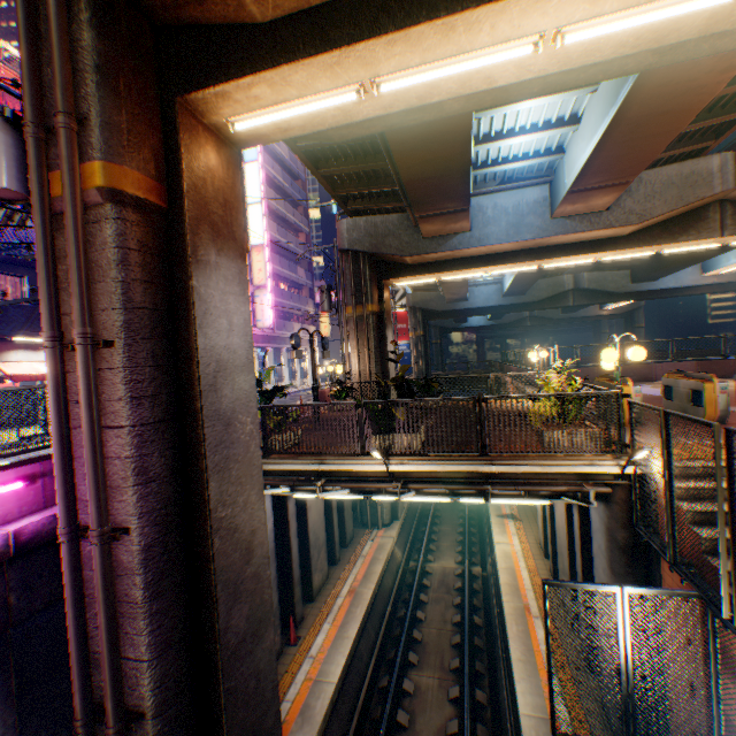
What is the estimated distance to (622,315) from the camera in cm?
5819

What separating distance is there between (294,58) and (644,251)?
17831 mm

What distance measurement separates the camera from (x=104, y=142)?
15.7ft

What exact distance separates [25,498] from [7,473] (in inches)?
20.4

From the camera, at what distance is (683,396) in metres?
9.53

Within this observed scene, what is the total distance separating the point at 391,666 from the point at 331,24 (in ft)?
50.6

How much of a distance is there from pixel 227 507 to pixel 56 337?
11.1 ft

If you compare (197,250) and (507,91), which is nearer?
(197,250)

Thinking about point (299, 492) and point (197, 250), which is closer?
point (197, 250)

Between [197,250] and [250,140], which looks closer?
[197,250]

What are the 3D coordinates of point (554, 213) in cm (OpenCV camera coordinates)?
(771, -638, 1518)

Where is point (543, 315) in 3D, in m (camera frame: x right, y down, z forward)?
(28.50, -8.50, 59.81)

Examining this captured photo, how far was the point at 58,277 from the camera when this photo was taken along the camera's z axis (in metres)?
4.86

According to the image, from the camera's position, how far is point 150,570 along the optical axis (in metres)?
5.02

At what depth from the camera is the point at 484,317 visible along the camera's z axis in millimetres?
62125

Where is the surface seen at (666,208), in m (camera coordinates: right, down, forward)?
(11.78, -6.29, 14.52)

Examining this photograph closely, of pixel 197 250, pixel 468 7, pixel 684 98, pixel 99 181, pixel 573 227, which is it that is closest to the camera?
pixel 468 7

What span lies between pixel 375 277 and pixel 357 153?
6.55 metres

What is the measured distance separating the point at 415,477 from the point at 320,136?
7.55 metres

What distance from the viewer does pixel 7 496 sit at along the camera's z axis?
18.5ft

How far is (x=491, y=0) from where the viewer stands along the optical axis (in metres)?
4.32

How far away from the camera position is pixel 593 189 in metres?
13.1

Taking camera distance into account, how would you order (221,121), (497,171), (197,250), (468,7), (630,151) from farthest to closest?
(497,171) → (630,151) → (221,121) → (197,250) → (468,7)
